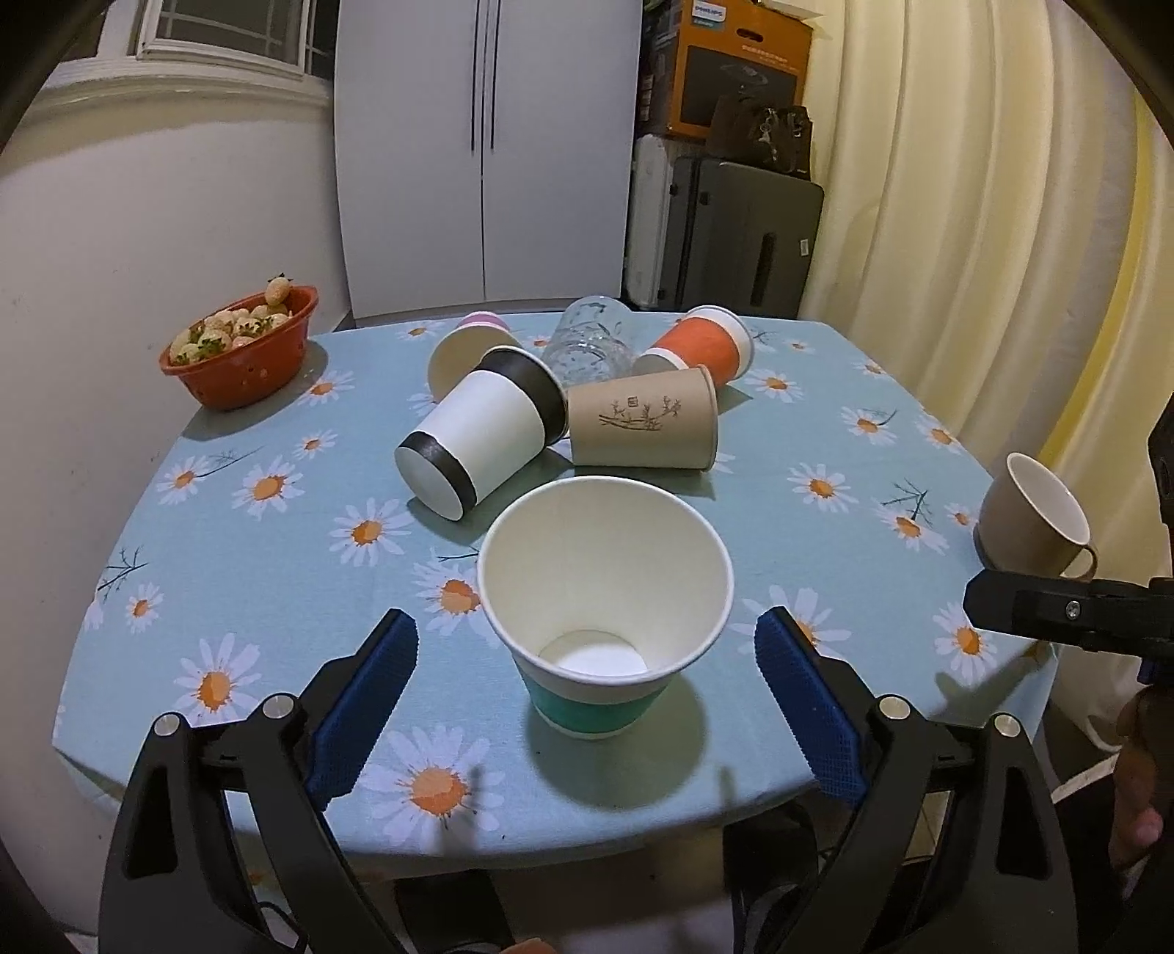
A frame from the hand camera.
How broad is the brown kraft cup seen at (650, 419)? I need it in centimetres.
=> 5.6 cm
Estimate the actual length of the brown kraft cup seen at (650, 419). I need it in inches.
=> 3.4 in
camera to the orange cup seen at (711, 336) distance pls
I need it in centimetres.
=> 33.5 cm
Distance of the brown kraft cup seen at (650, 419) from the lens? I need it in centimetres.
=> 26.1 cm
